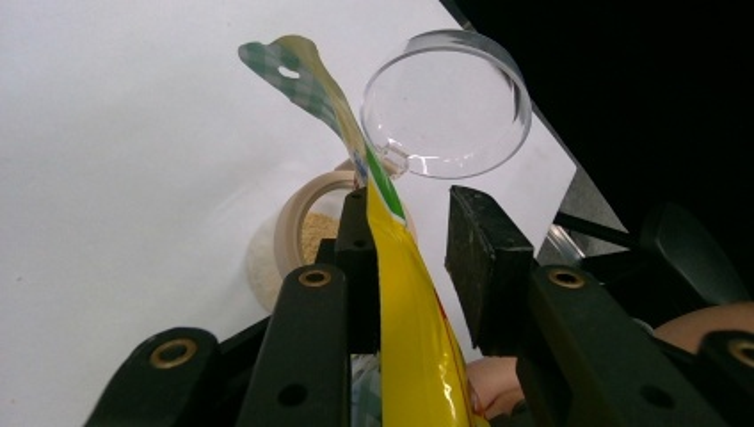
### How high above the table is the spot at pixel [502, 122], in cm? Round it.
16

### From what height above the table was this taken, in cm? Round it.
27

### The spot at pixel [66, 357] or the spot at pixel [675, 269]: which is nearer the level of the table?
spot at pixel [66, 357]

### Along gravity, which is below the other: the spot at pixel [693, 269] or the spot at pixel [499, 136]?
spot at pixel [693, 269]

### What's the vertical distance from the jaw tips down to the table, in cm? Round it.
18

